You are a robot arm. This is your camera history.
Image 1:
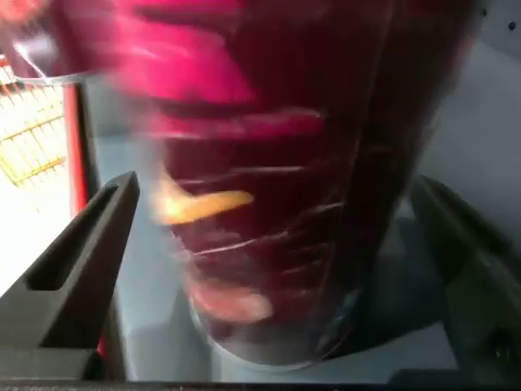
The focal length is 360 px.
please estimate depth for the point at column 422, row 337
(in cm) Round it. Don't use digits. Fourteen centimetres
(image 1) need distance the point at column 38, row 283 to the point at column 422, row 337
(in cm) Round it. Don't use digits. Thirteen centimetres
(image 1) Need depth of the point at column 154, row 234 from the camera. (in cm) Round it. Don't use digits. Seventeen centimetres
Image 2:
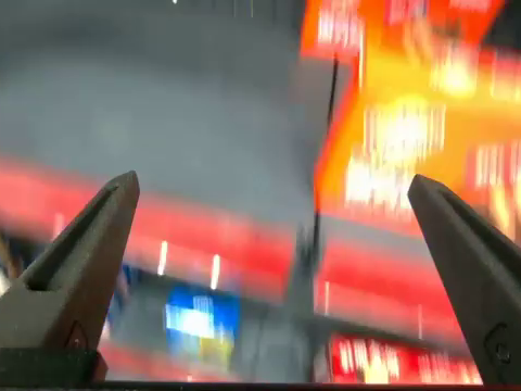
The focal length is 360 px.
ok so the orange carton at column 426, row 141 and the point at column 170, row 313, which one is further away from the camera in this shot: The point at column 170, row 313
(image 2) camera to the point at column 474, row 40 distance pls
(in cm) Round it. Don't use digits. Thirty-six centimetres
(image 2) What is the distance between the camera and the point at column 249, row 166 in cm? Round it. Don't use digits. Twenty-six centimetres
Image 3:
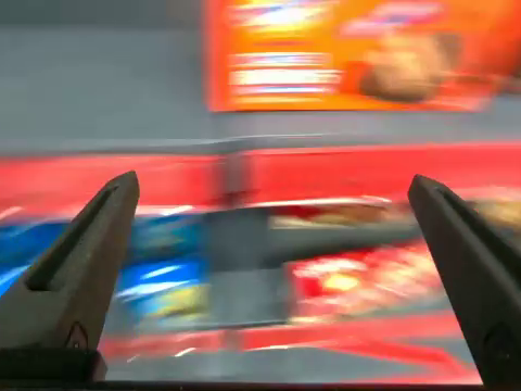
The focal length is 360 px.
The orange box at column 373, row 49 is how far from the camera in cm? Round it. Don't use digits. Twenty-one centimetres
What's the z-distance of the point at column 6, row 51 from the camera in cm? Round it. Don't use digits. Twenty-six centimetres
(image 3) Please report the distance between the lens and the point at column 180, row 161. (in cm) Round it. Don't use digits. Twenty-three centimetres
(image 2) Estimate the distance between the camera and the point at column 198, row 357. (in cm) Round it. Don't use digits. Forty-nine centimetres
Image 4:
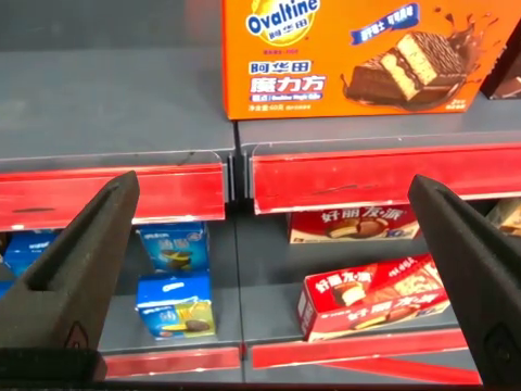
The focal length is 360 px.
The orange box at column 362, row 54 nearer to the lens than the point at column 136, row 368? Yes
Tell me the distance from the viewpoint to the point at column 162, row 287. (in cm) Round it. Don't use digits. Forty-five centimetres
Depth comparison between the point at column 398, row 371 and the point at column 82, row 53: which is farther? The point at column 398, row 371
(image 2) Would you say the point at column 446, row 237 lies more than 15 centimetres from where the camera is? No
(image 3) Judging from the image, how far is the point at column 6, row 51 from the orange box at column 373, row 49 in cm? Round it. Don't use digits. Twenty-seven centimetres
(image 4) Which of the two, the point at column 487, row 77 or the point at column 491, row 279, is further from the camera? The point at column 487, row 77
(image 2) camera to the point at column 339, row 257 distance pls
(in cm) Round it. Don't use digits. Twenty-three centimetres
